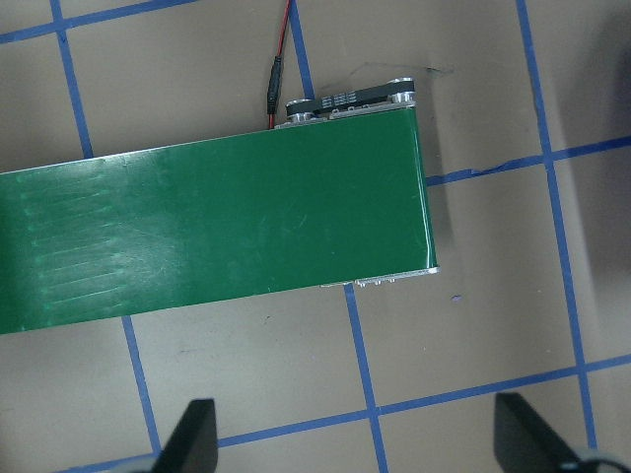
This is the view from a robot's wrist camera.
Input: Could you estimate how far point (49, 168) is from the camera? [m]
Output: Depth: 0.420 m.
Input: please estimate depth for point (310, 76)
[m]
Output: Roughly 0.483 m.
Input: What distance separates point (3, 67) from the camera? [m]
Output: I'd say 0.476 m.
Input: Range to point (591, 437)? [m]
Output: It's about 0.520 m away.
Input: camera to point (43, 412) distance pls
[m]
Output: Approximately 0.505 m.
